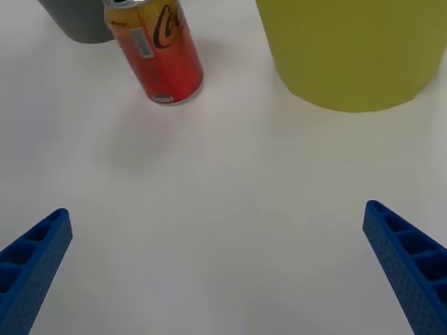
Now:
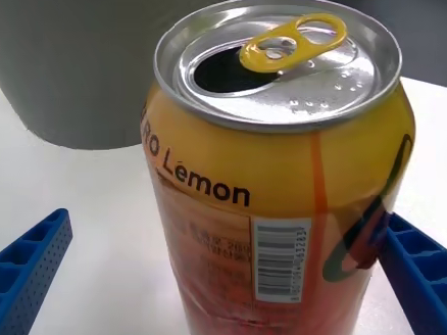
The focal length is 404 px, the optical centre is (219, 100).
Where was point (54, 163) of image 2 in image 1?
[86, 51]
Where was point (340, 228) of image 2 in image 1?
[151, 29]
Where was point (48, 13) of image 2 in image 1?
out of view
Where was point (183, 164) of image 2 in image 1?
[112, 20]
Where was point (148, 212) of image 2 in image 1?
hidden
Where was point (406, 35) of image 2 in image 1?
out of view
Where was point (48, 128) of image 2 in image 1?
[80, 34]
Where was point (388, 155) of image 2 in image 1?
[158, 9]
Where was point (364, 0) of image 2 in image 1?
out of view
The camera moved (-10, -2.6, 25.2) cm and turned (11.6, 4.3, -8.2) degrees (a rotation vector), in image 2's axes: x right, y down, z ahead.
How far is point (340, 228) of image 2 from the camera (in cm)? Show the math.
Same point in image 1: (151, 29)
Lens distortion: small
With the camera's turn undone = (151, 29) rotated by (-11.6, -4.3, 8.2) degrees = (126, 100)
Disparity in x = 126 − 340 = -214 px
Pixels from centre = 126 − 219 = -93 px
Depth = (focal length × move right − pixels from centre × move ahead) / disparity = (404 × (-10) − (-93) × 25.2) / (-214) = (-4040 − (-2343.6)) / (-214) = -1696.4 / (-214) = 7.9 cm
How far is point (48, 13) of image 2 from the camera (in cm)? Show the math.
Same point in image 1: out of view, so can't triangulate
Estimated depth ≈ 19.6 cm
